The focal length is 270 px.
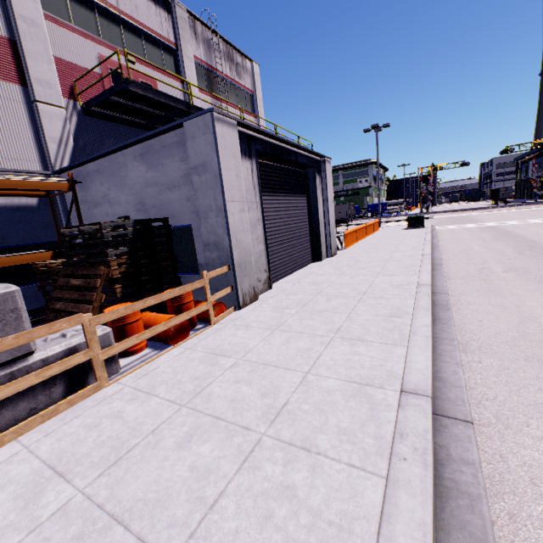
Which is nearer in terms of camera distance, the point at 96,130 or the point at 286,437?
the point at 286,437

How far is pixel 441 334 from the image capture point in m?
5.09

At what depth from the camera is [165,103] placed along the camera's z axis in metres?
11.2

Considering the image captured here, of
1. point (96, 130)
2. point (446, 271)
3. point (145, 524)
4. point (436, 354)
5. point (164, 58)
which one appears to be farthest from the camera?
point (164, 58)

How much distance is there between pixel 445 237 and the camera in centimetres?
1816

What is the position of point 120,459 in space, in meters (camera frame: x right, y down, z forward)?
(-1.58, 1.97, 2.85)

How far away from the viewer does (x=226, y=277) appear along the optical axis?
7195 mm

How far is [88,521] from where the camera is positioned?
226cm

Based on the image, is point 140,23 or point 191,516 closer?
point 191,516

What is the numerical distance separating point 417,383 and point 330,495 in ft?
6.19

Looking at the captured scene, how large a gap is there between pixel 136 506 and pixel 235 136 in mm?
7286

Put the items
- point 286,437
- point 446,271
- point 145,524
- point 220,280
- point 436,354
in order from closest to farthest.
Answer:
point 145,524, point 286,437, point 436,354, point 220,280, point 446,271

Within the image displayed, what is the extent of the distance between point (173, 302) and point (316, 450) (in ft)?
14.4

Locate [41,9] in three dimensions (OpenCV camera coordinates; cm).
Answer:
(-850, -966, 1002)

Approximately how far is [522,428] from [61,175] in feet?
46.8

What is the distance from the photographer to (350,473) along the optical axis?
7.89ft

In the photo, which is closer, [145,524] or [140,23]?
[145,524]

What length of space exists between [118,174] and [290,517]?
32.1ft

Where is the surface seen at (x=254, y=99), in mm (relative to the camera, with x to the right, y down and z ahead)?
(-1373, -14258, 22531)

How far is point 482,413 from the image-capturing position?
10.6ft

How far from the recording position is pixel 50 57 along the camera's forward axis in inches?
404

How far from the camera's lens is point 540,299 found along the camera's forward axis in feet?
21.0

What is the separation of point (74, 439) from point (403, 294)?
22.9 ft
